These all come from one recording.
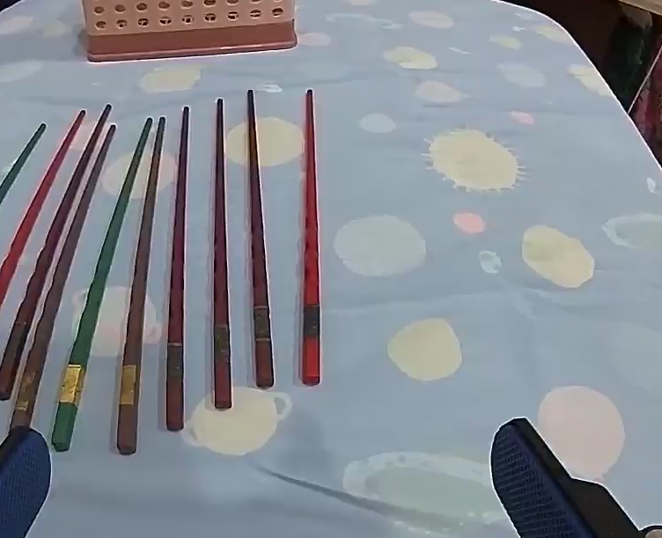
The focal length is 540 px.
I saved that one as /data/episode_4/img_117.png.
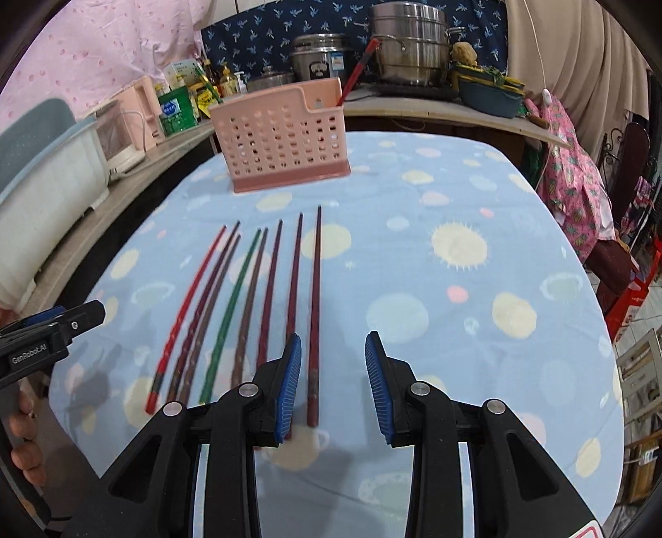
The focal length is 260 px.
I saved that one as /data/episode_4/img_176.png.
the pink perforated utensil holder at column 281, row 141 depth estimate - 31.1 cm.
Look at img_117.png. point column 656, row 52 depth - 83.7 cm.
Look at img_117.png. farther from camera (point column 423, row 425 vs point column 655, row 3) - Point column 655, row 3.
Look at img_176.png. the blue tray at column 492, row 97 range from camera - 50.4 cm.
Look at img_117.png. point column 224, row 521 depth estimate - 18.7 cm.
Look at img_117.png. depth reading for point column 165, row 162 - 32.7 cm.
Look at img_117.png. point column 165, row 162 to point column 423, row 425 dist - 22.1 cm.
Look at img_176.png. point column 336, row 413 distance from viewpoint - 15.3 cm.
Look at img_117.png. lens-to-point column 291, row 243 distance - 28.8 cm.
